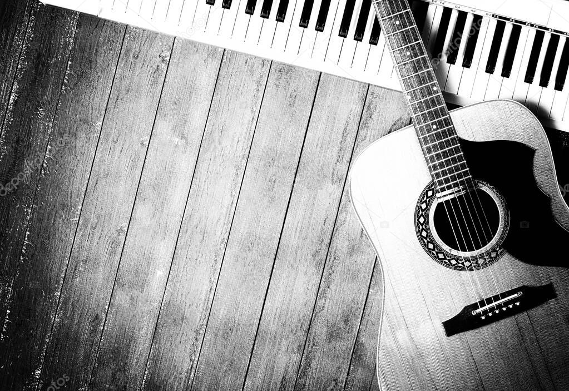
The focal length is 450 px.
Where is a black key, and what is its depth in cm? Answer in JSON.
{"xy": [471, 41], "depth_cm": 73.2}
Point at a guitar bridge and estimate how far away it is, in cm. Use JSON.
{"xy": [498, 308], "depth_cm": 69.6}
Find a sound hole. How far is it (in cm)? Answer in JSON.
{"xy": [467, 221], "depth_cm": 69.6}
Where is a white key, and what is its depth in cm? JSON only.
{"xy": [475, 61], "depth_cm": 73.8}
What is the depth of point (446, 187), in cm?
69.2
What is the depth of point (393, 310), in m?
0.712
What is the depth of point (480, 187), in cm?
69.6
